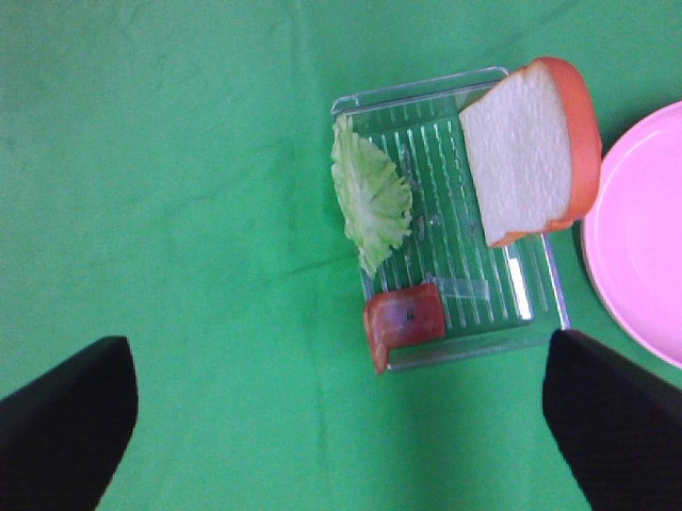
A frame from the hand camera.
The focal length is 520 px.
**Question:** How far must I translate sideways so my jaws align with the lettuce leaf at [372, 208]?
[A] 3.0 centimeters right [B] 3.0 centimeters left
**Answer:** A

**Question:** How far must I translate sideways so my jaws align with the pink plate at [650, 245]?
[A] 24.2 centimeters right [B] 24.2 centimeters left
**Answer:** A

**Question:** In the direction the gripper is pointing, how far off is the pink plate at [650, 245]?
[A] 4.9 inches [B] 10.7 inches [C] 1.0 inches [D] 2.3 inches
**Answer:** B

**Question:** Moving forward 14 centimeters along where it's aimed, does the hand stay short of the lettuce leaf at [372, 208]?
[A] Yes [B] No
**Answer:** A

